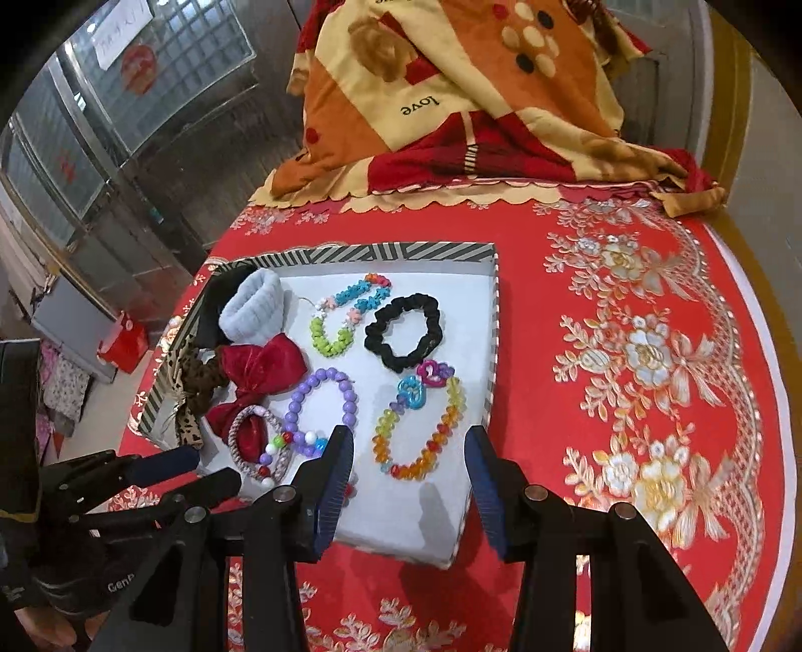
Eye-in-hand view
If a strip of tape covers one side edge of the picture far enough to hide the black scrunchie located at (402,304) but not the red bow, which edge is it on: left or right? Right
If the camera pans steadily, which direction, left or right, makes the red bow drop out of view soonest? Right
